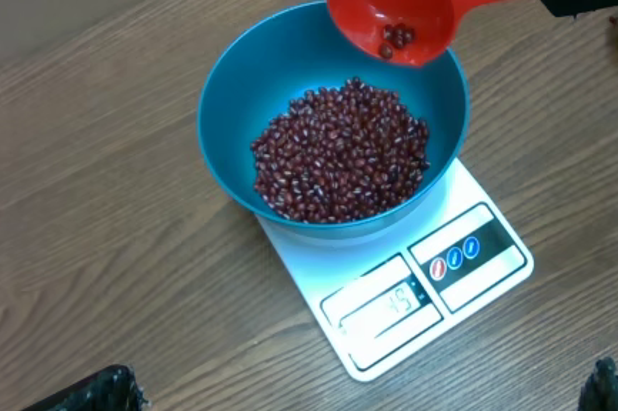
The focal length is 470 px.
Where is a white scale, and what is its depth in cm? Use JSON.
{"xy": [394, 284], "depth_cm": 32.4}
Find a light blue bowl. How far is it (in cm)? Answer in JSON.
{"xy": [293, 56], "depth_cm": 33.9}
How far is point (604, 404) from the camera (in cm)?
8.7
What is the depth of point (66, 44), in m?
0.459
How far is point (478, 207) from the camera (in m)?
0.340
